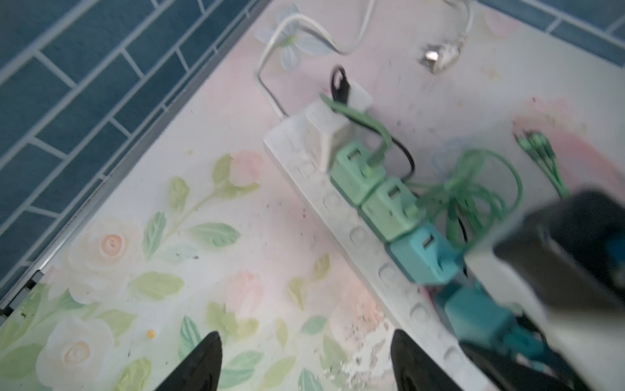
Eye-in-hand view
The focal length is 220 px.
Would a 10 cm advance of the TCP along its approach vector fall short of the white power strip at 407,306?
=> no
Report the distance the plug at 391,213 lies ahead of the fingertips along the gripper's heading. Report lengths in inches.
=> 3.7 in
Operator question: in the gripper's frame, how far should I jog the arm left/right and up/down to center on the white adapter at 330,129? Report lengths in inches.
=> 1.0 in right, then 2.5 in up
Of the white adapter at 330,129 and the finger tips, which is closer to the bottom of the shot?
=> the finger tips
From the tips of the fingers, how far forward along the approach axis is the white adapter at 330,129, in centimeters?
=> 13.1 cm
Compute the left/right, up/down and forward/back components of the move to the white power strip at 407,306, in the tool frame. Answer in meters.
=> 0.097 m right, then 0.073 m down, then 0.082 m forward
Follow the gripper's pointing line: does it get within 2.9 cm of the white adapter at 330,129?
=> no
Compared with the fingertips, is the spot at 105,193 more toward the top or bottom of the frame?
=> top
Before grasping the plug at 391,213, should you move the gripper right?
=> yes
